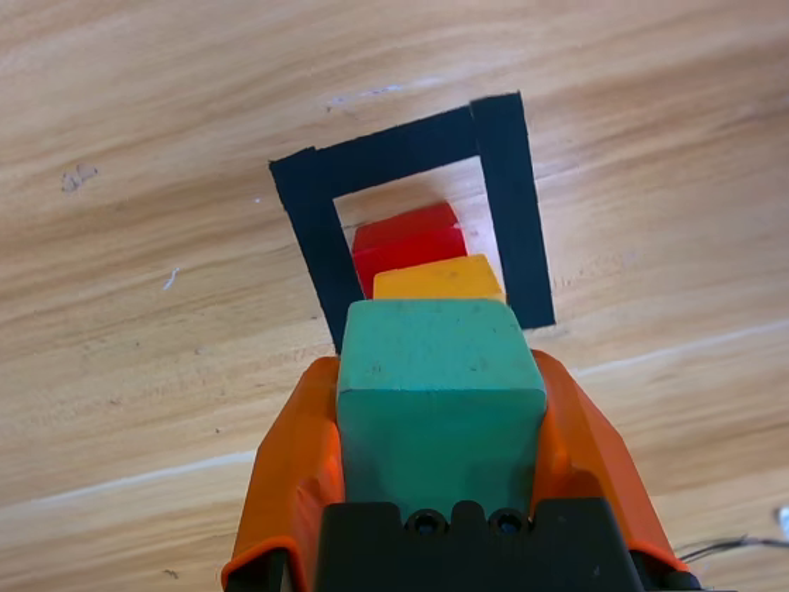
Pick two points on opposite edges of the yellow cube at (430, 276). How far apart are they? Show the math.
Physical size ≈ 4.0 cm
Edge pixels: (375, 275), (496, 278)
Apparent size = sqrt((496 - 375)^2 + (278 - 275)^2) = 121 px
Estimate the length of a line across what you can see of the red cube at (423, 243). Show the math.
Physical size ≈ 4.0 cm
Edge pixels: (354, 265), (461, 231)
Apparent size = sqrt((461 - 354)^2 + (265 - 231)^2) = 112 px
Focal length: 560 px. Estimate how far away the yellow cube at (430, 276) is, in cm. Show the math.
Depth = focal length * physical size / apparent size = 560 * 4.0 / 121 = 18.5 cm
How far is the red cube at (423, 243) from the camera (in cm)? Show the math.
Depth = focal length * physical size / apparent size = 560 * 4.0 / 112 = 20.0 cm
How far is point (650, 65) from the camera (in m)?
0.21
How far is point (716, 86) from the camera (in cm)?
21.3
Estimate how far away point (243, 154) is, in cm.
22.1
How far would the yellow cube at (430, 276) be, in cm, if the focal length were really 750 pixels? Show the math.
Depth = focal length * physical size / apparent size = 750 * 4.0 / 121 = 24.8 cm
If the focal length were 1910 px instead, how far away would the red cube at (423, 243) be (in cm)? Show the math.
Depth = focal length * physical size / apparent size = 1910 * 4.0 / 112 = 68.2 cm
